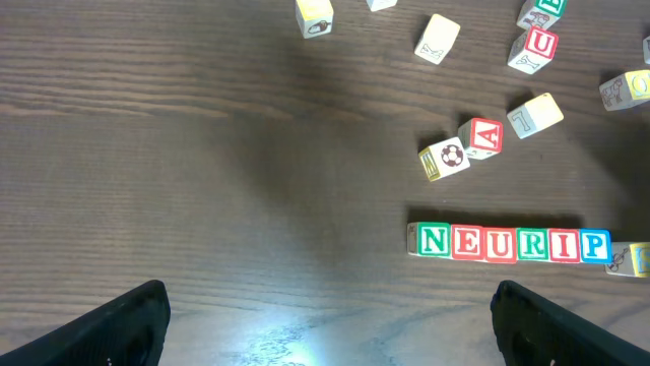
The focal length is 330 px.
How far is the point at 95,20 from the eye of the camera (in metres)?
0.33

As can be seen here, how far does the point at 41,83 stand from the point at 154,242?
191 mm

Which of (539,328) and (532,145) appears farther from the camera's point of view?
(532,145)

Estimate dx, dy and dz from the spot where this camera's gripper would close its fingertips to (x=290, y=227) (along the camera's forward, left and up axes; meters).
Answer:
(0.213, 0.033, -0.007)

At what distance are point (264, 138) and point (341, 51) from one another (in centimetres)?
12.2

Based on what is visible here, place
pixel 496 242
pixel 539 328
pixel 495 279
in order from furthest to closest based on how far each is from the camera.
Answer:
pixel 495 279, pixel 496 242, pixel 539 328

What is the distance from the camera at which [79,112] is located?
31.2 centimetres

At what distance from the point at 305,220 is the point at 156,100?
0.609 feet

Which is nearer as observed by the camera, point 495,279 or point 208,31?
point 495,279

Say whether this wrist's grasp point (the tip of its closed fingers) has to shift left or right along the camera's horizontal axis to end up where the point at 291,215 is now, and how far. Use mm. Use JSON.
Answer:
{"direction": "left", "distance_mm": 32}

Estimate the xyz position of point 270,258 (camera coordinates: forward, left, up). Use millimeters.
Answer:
(302, 52, -69)

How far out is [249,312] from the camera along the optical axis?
293 millimetres

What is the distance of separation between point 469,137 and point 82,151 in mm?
361

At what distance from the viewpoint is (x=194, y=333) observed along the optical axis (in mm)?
287

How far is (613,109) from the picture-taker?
34.7 centimetres

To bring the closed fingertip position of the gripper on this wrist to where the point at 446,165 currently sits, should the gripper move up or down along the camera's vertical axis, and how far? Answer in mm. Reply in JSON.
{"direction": "up", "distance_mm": 50}

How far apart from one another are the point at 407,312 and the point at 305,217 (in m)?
0.13

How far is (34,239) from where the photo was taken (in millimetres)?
290

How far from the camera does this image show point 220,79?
327 mm

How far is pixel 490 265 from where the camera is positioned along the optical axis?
31.5 centimetres

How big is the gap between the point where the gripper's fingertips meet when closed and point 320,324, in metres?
0.22

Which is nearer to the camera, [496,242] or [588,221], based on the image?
[496,242]

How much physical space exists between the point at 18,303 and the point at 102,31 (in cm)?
26.3

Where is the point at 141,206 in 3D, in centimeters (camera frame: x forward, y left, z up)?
(30.1, 17.1, -2.1)

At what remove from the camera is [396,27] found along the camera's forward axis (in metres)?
0.35

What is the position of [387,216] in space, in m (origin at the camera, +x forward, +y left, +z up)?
(0.316, -0.057, -0.031)

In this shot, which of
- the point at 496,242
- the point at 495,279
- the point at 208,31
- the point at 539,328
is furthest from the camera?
the point at 208,31
